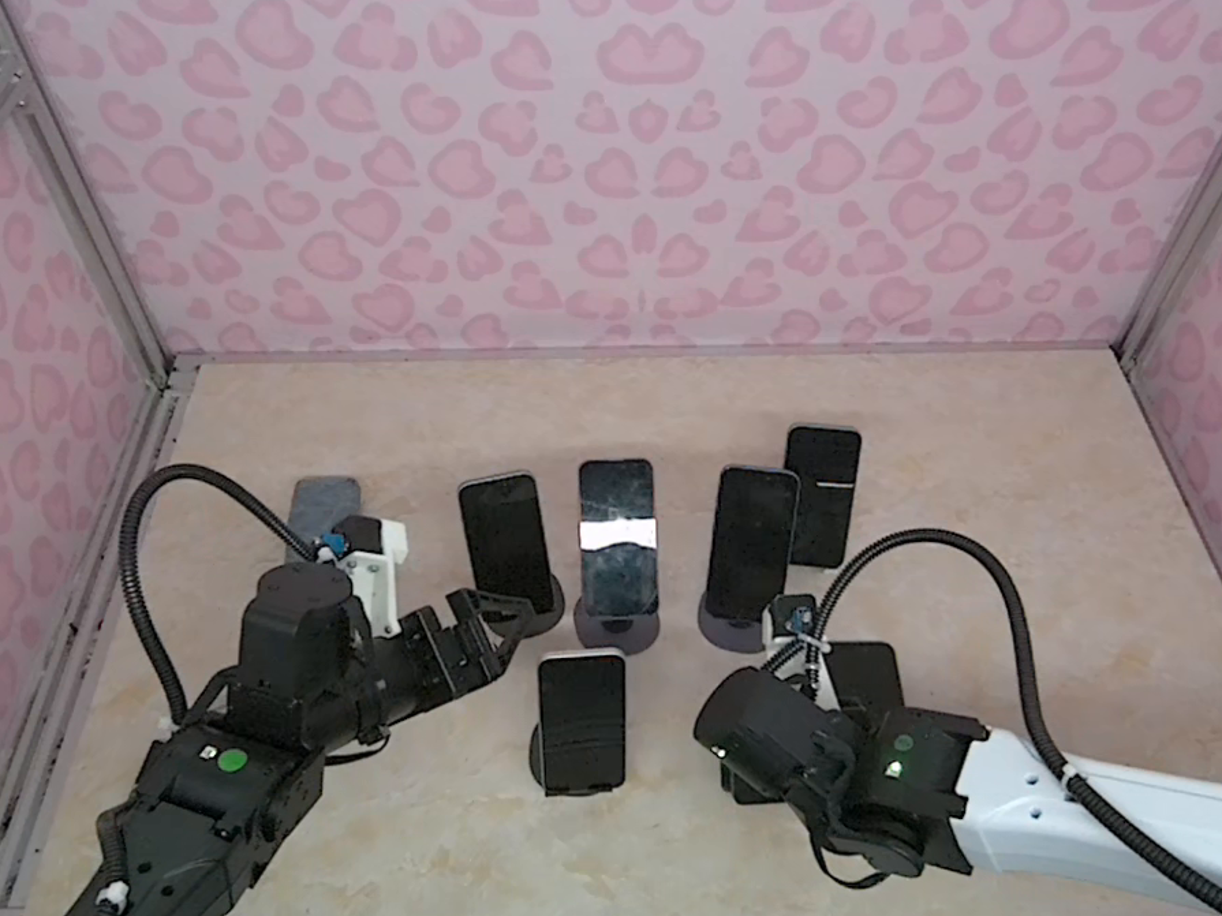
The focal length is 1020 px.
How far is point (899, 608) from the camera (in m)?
1.018
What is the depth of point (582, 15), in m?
0.951
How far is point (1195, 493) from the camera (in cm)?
116.0
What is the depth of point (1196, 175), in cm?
108.8
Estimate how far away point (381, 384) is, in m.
1.212
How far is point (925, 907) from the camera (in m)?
0.833
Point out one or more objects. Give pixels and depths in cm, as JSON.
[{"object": "blue-edged black phone", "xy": [751, 557], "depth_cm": 91.6}, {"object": "black front phone stand", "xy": [553, 789], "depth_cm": 86.0}, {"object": "purple-edged phone with glare", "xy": [619, 528], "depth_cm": 94.2}, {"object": "phone on left rear stand", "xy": [505, 522], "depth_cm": 91.3}]
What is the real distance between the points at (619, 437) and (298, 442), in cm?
36.1
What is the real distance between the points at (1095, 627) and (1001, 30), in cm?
58.1
